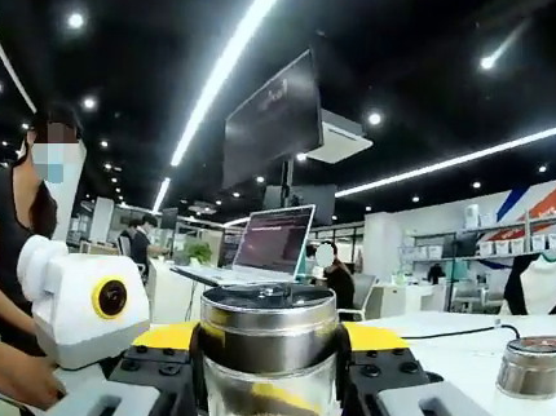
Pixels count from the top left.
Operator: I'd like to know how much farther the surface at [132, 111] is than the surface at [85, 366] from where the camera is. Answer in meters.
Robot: About 3.68 m
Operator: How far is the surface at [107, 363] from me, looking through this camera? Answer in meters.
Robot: About 0.13 m
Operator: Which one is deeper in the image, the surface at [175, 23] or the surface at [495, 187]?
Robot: The surface at [495, 187]
